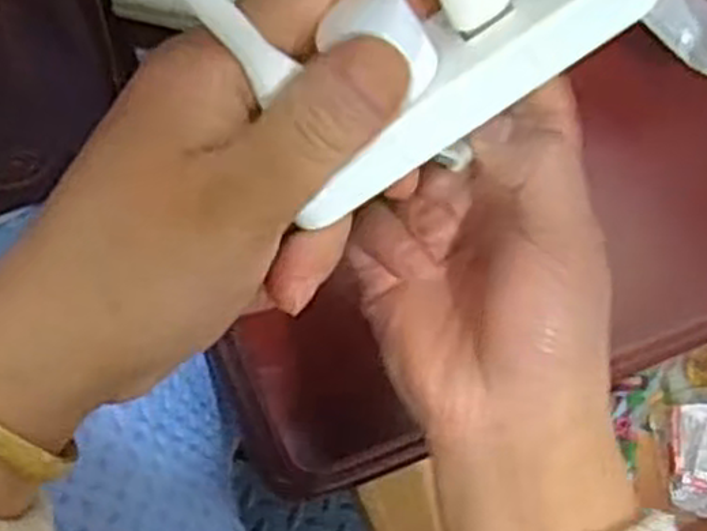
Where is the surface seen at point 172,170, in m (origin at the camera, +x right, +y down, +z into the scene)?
(-0.040, -0.021, 0.218)

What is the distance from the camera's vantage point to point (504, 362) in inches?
11.40

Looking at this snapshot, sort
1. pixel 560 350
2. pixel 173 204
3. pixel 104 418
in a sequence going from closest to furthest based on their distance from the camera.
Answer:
pixel 173 204, pixel 560 350, pixel 104 418

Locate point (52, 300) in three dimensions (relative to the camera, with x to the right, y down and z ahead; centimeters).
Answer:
(-6.7, 0.8, 21.6)

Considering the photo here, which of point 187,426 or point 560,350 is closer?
point 560,350

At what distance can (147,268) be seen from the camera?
21.8cm

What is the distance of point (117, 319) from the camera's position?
0.22m

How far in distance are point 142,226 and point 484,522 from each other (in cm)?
14.7

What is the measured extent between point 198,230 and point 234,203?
1.0 centimetres

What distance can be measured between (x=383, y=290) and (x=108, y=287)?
119mm

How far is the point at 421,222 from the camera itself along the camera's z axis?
0.962 ft

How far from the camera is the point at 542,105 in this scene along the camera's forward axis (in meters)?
0.34

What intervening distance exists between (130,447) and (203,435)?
0.05 meters

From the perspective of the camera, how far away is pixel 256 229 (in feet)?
0.74

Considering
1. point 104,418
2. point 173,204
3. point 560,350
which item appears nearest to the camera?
point 173,204

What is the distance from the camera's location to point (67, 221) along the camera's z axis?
0.22m

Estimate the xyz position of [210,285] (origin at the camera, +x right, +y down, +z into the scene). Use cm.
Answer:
(-3.3, 0.5, 22.5)

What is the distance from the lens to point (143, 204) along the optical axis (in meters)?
0.22

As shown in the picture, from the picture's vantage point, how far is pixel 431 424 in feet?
1.00

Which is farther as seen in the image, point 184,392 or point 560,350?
point 184,392

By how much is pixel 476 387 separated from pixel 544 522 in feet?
0.15

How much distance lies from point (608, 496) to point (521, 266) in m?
0.07
